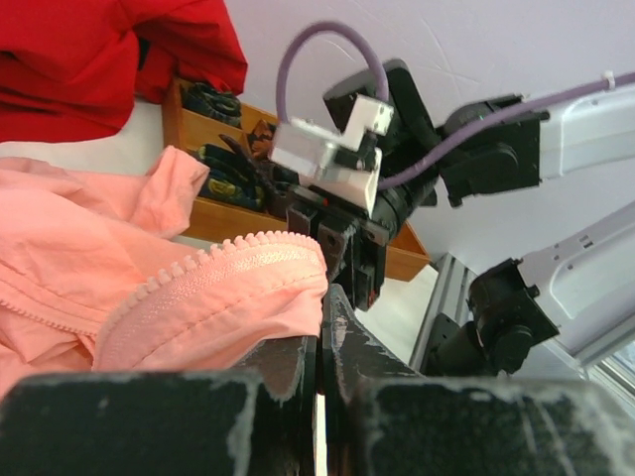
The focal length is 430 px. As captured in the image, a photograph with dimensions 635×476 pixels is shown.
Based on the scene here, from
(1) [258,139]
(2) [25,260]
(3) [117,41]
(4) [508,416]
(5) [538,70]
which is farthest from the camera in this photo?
(5) [538,70]

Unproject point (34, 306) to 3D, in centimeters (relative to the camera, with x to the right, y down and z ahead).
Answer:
(-14.9, 3.6, 22.7)

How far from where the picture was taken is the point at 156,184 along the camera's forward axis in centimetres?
36.1

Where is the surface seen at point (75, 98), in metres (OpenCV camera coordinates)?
(-0.225, -0.130, 0.403)

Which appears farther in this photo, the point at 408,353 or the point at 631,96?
the point at 408,353

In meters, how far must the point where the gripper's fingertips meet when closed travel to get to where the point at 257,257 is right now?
0.041

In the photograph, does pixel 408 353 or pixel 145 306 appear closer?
pixel 145 306

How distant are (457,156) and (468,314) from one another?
38.2cm

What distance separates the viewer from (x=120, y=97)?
1.457 ft

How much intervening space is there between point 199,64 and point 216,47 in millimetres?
47

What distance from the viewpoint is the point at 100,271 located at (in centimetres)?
26.8

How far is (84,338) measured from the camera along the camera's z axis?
0.259m

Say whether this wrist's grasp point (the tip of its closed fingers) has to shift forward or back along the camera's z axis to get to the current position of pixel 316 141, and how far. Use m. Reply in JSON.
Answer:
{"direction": "forward", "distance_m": 0.095}

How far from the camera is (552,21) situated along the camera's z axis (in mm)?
590

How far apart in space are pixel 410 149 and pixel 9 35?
311 mm

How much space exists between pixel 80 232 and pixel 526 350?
0.392 m

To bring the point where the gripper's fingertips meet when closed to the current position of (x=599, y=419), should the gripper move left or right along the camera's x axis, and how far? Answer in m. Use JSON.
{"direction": "right", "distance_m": 0.019}

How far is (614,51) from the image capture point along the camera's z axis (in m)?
0.577

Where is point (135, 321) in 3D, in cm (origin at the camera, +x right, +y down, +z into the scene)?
(-4.6, 2.1, 11.0)

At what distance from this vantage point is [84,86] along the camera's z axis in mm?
398

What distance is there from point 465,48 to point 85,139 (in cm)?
53.9

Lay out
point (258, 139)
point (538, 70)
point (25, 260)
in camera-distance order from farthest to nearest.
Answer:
point (538, 70), point (258, 139), point (25, 260)

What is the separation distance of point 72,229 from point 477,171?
0.274 metres

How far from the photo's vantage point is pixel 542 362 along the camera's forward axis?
65.9 centimetres

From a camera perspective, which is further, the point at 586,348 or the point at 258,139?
the point at 586,348

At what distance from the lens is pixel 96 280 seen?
26.6 cm

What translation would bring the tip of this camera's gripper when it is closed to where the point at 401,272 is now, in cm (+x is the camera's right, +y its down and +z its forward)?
(11.4, 2.8, 44.0)
